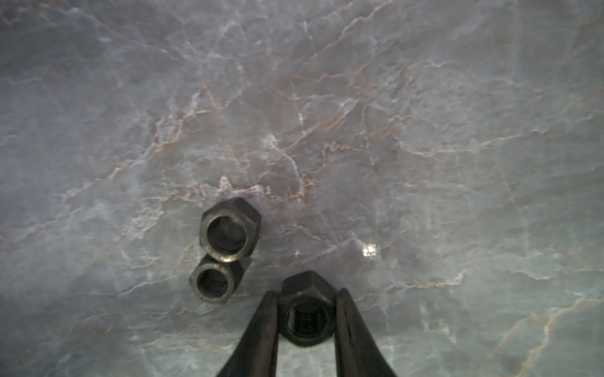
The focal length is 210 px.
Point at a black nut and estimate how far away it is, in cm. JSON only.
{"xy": [229, 229], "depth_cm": 8.6}
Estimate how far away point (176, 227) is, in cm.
9.0
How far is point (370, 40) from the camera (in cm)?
7.8
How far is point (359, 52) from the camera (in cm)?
7.8
